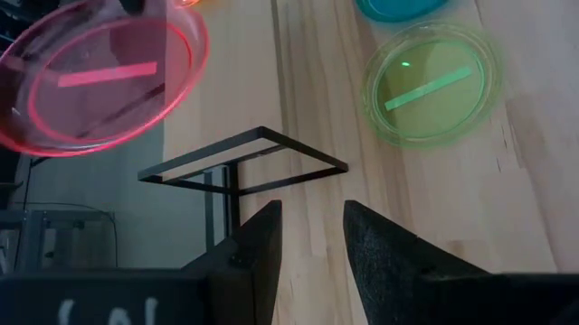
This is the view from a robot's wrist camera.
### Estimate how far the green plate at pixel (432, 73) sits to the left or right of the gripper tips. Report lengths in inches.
right by 6.2 inches

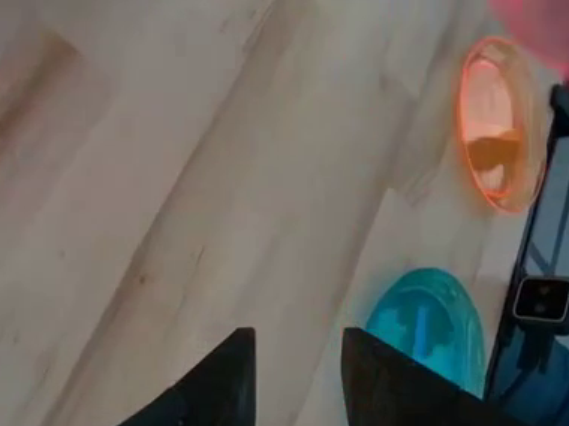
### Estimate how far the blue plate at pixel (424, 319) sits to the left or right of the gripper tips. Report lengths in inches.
right by 4.5 inches

